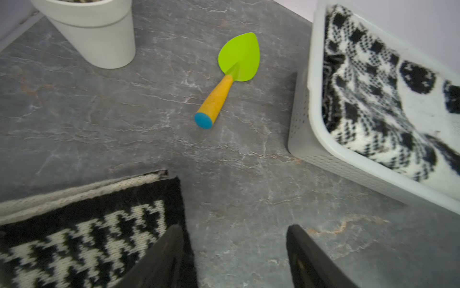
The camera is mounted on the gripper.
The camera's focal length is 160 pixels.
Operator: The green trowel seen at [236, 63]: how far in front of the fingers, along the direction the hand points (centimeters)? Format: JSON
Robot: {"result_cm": 25.2}
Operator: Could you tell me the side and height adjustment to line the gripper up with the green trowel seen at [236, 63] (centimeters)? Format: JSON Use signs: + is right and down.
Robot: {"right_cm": 1.0, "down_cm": -7.6}
